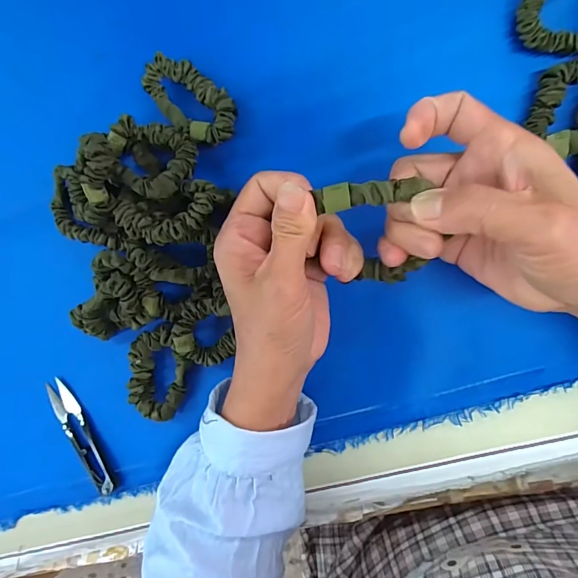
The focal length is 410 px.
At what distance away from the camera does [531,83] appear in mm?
279

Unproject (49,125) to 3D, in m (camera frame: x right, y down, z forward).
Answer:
(-0.285, -0.194, 0.486)

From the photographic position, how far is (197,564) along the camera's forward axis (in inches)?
10.24

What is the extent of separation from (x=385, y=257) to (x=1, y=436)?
0.446 m

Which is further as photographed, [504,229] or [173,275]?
[173,275]

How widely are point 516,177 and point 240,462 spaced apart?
0.710 ft

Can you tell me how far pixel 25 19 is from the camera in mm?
432

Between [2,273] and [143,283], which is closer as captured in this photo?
[143,283]

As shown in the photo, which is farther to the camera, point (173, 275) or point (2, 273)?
point (2, 273)

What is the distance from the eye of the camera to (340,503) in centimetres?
30.7

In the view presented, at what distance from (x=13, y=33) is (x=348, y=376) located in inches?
19.27

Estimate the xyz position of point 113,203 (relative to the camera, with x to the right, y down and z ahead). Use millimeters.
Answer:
(-122, -60, 284)

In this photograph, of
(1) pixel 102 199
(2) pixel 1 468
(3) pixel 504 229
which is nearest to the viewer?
(3) pixel 504 229

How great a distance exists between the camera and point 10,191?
46.2 centimetres

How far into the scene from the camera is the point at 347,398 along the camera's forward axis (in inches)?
12.16

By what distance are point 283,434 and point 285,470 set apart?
27 mm

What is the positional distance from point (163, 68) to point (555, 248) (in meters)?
0.266

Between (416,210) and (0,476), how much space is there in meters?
0.482

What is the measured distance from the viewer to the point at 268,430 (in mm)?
254

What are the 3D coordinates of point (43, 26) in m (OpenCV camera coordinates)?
(-0.266, -0.285, 0.445)

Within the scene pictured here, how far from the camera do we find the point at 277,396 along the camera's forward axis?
0.791 feet

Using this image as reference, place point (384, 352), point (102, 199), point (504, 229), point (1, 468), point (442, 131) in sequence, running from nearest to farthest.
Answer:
point (504, 229) < point (442, 131) < point (102, 199) < point (384, 352) < point (1, 468)

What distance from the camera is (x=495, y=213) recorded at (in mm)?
183
